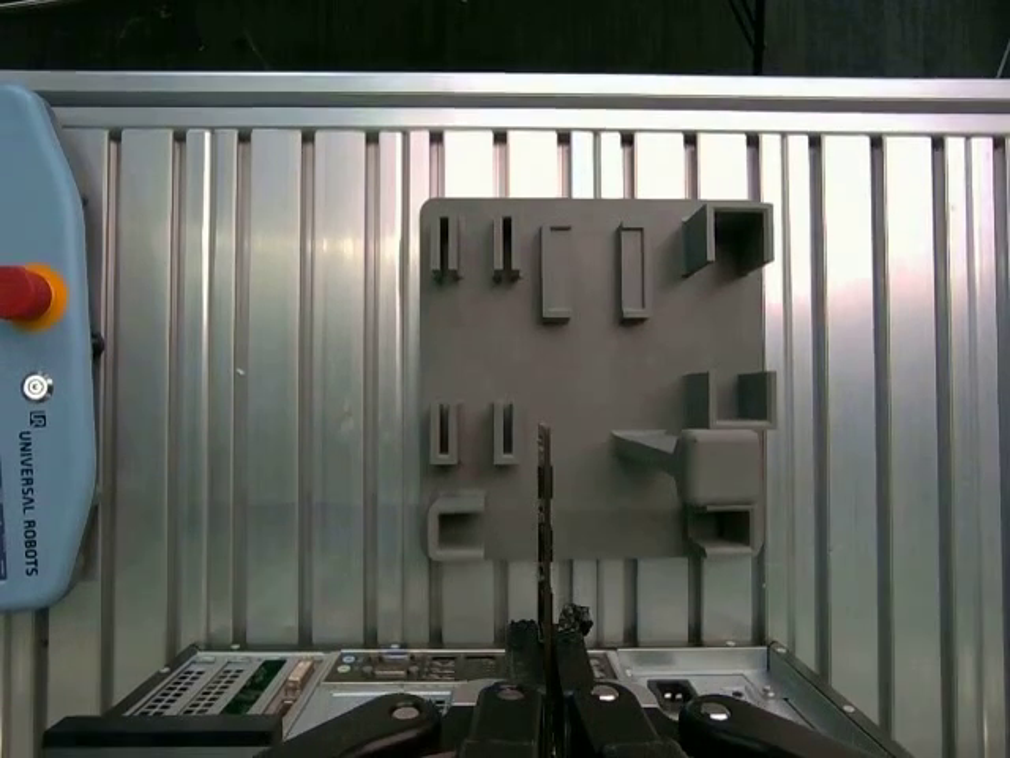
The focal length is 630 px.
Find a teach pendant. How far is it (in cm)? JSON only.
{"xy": [33, 348], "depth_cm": 33.9}
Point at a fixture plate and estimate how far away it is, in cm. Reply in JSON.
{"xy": [591, 381], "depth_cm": 37.5}
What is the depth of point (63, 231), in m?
0.341
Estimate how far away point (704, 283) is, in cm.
37.8
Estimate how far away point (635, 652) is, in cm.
36.9
